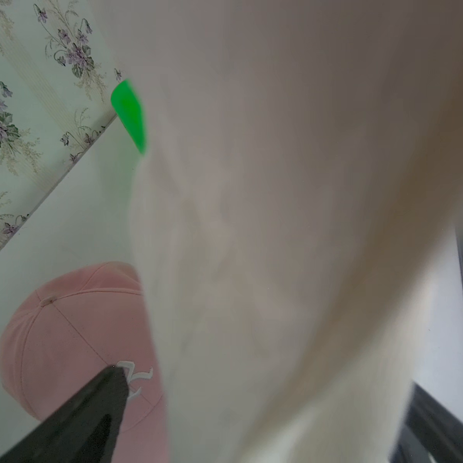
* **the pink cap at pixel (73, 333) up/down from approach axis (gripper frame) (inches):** down by 4.2
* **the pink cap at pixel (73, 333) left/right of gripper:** left
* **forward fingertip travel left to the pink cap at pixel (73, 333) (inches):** 4.6
